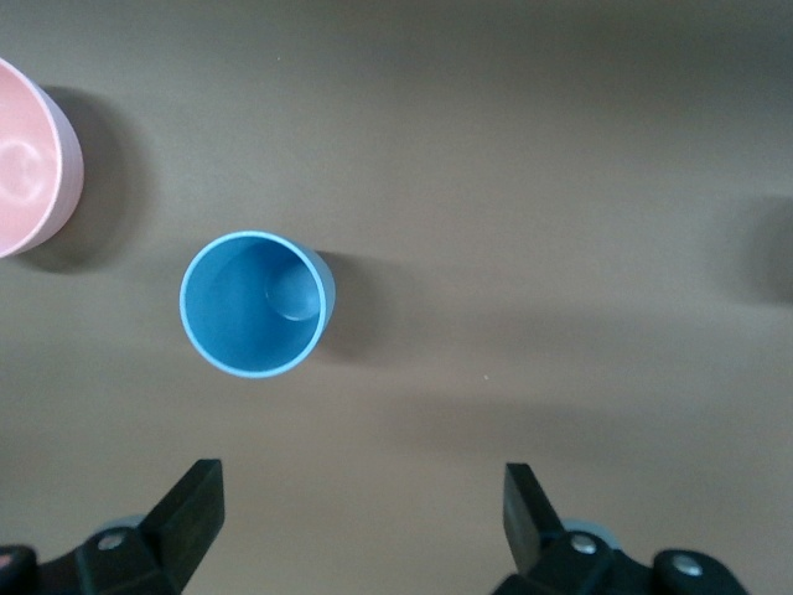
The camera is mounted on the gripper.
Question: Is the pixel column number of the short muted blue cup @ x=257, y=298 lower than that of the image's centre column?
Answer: yes

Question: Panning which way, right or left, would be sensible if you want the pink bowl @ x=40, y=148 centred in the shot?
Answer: left

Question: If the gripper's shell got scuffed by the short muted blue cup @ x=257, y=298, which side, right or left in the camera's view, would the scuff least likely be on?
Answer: right

